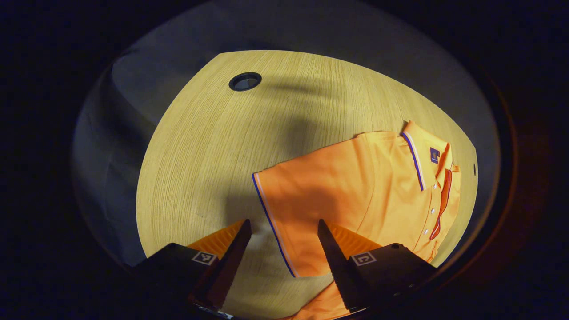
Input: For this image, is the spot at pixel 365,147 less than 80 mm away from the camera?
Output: No
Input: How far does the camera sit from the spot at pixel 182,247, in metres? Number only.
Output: 0.062
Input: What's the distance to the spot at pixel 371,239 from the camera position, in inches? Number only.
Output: 4.9
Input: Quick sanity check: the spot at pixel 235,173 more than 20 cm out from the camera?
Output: No
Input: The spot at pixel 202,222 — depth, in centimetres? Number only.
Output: 13.4
